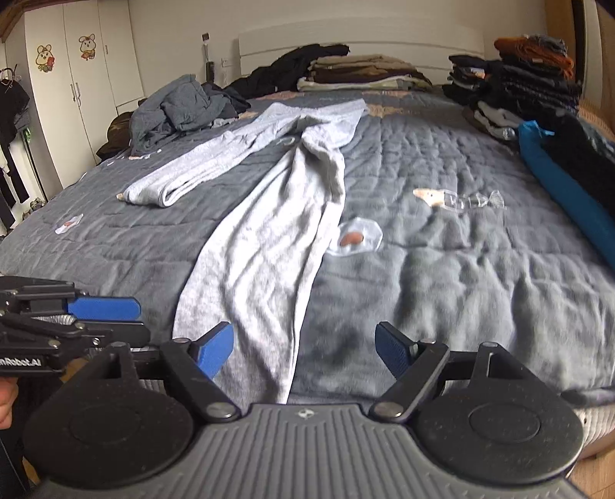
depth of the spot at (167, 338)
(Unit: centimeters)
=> About 22.0 centimetres.
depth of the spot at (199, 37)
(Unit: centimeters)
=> About 172.2 centimetres.
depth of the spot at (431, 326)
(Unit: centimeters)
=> About 18.8 centimetres.
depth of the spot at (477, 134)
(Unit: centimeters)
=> About 58.0 centimetres.
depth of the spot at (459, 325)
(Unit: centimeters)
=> About 18.4 centimetres.
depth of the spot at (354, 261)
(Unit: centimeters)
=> About 25.7 centimetres.
